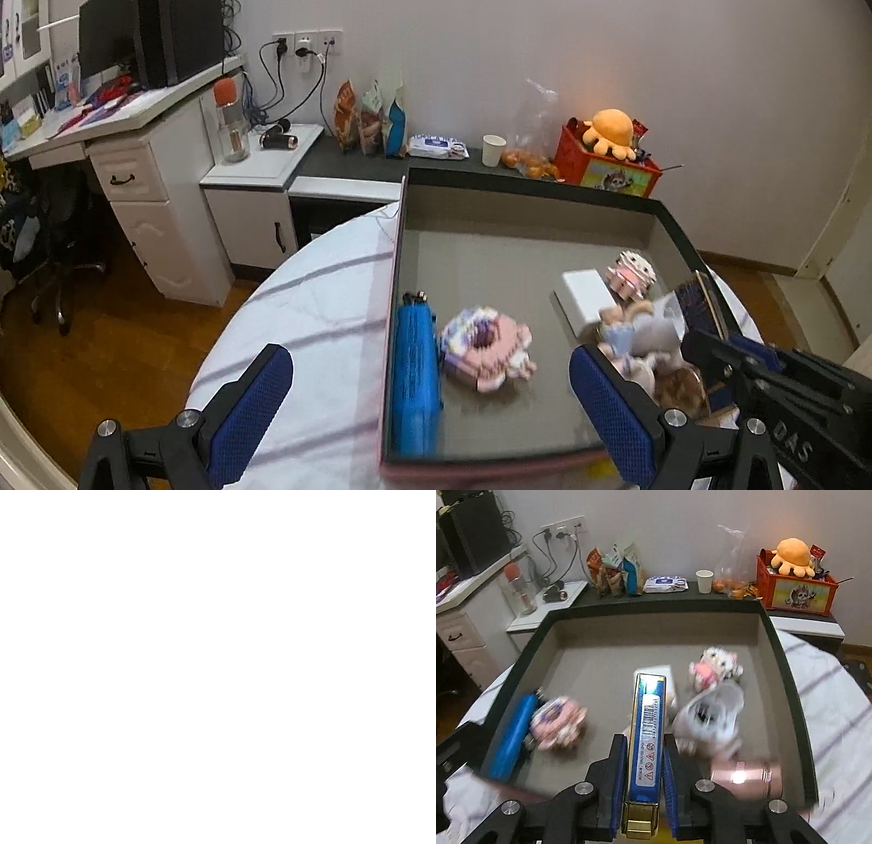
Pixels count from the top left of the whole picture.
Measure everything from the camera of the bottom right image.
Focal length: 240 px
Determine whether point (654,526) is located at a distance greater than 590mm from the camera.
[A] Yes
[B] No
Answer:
A
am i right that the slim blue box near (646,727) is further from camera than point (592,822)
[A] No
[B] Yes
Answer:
B
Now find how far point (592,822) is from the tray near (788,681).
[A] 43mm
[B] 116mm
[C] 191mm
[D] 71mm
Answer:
C
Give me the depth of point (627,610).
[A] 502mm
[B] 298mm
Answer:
B
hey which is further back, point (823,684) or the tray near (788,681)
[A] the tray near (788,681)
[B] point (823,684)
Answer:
B
